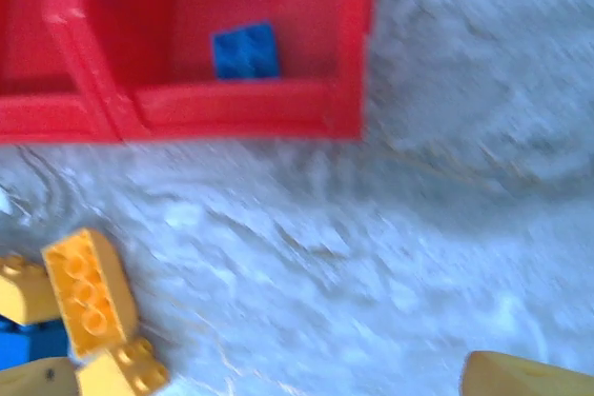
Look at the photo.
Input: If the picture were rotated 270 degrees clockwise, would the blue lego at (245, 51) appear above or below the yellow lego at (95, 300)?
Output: above
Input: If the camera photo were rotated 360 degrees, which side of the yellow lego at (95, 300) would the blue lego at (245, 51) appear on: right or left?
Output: right
